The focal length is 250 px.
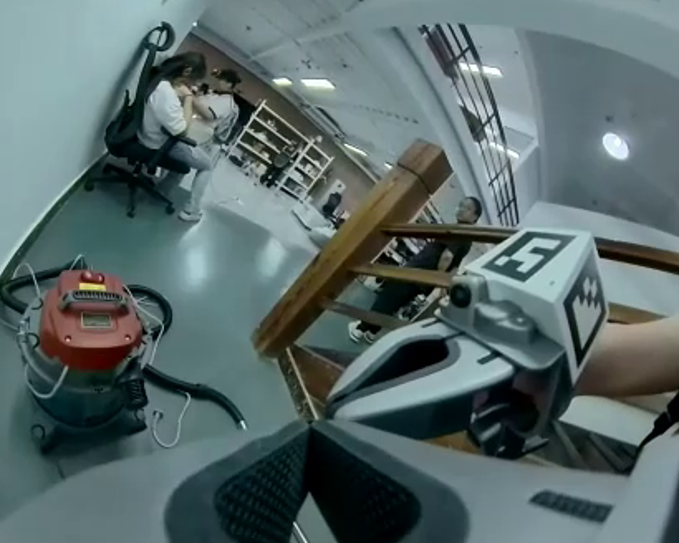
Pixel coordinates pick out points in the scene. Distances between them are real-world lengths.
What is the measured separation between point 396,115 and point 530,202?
4034mm

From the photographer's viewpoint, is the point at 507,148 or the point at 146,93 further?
the point at 507,148

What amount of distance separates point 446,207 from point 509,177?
1.75m

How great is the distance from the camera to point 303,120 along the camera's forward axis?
4.52 meters

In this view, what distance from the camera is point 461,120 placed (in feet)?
9.91

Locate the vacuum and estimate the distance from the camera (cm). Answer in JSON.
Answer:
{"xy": [86, 348], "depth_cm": 30.1}

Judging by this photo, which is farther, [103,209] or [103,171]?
[103,171]

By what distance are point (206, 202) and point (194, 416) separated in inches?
87.81

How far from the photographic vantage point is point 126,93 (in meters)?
1.05

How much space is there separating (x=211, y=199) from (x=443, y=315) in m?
2.92

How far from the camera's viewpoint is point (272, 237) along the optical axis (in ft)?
9.67

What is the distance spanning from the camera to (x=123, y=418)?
0.48 metres

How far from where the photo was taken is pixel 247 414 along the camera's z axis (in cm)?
89.8

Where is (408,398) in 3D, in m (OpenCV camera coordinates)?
(0.036, 0.062, 0.114)

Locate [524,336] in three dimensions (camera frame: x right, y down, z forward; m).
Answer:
(0.102, 0.033, 0.120)

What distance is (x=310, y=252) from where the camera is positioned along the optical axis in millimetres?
3577

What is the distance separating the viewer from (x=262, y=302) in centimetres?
169.0

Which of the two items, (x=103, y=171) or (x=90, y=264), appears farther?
(x=103, y=171)
